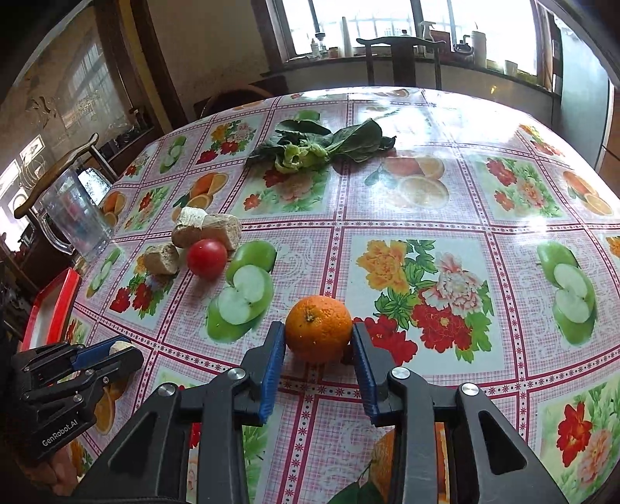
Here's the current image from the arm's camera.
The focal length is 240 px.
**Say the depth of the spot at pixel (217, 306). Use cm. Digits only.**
16

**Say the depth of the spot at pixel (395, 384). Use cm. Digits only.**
7

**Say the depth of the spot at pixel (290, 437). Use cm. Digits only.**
10

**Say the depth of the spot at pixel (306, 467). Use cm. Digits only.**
9

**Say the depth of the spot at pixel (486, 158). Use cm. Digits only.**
19

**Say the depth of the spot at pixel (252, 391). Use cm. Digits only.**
7

